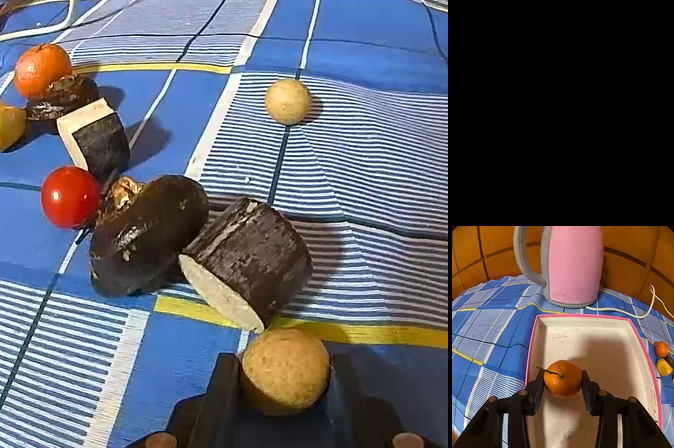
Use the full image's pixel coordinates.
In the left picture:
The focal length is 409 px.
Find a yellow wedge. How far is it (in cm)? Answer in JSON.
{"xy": [2, 121], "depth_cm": 17.2}
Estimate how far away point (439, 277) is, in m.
0.146
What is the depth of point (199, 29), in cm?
26.1
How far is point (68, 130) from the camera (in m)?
0.154
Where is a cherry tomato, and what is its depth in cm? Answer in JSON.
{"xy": [70, 197], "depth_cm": 14.6}
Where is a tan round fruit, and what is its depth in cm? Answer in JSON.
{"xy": [286, 369], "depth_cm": 10.8}
